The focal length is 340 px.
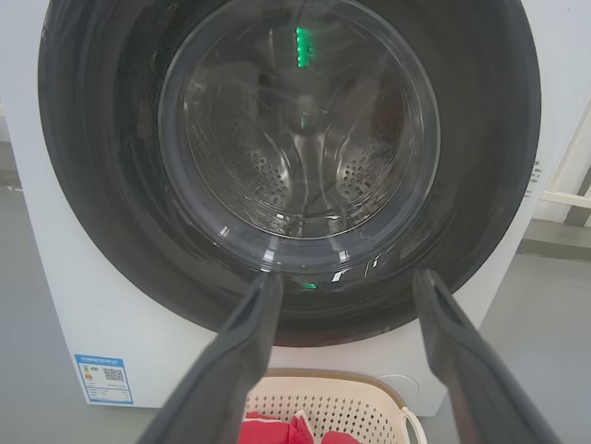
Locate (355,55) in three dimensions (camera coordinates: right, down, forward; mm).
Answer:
(62, -166, 351)

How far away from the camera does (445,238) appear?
384mm

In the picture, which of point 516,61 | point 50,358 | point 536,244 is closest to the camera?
point 516,61

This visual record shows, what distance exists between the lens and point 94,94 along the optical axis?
0.348 m

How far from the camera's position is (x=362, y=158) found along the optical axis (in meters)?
0.416

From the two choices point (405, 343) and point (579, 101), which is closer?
point (579, 101)

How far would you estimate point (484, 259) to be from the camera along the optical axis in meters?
0.380

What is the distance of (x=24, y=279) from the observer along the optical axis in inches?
35.33

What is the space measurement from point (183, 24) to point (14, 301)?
0.798 m

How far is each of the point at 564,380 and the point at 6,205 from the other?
171.5 cm

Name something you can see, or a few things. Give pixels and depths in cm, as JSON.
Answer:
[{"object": "smooth white washing machine", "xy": [108, 316], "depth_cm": 49.1}, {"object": "perforated steel drum", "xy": [299, 168], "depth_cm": 43.5}]

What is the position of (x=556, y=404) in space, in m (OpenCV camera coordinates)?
(0.573, 0.401, 0.643)

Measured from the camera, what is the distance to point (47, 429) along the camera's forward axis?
22.06 inches

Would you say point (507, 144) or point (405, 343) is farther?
point (405, 343)

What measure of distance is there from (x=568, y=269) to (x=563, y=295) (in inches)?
9.67

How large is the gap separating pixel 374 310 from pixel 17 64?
44.9 centimetres

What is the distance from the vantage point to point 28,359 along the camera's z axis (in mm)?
681

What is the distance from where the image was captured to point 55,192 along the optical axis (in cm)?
41.6
